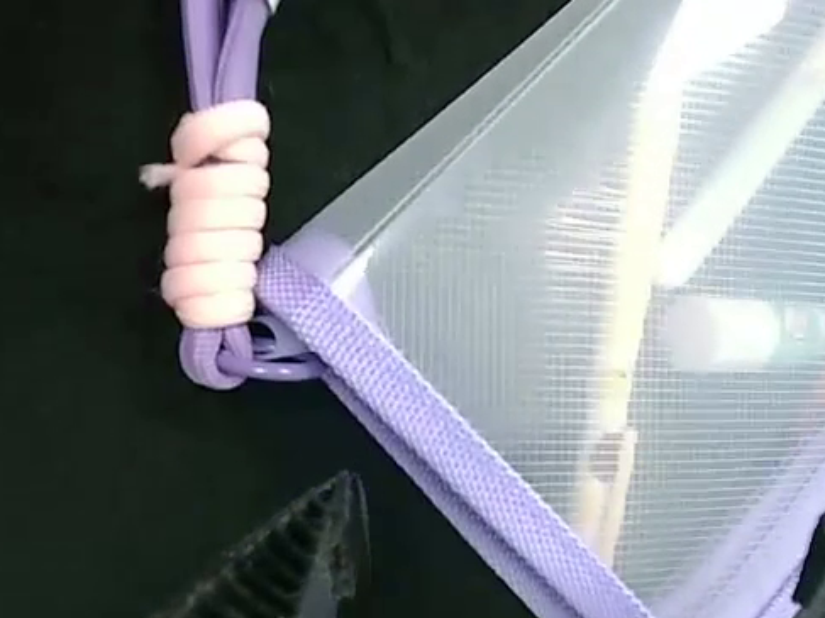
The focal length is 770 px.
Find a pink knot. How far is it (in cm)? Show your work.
Pixel: (217, 187)
Opposite edges: (204, 110), (204, 327)
Size in pixels = 327 - 110 = 217 px
Real size: about 3.6 cm
Depth = focal length * real size / size in pixels = 770 * 3.6 / 217 = 12.8 cm
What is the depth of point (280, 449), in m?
0.16
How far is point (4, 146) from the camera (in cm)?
12.7
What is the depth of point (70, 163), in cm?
13.2
